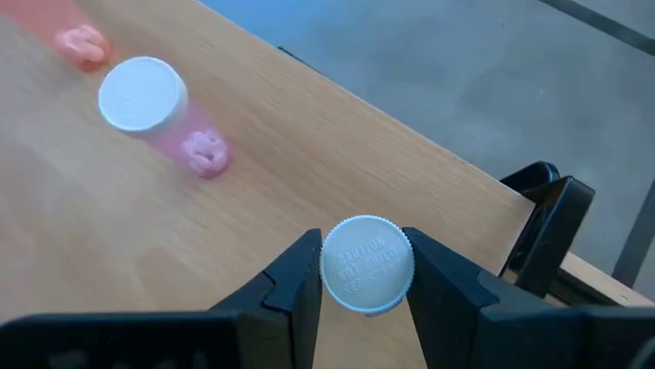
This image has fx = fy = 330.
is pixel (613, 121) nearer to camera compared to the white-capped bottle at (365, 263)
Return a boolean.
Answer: False
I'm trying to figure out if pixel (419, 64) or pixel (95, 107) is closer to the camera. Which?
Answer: Pixel (95, 107).
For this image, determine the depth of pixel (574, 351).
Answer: 3.9 cm.
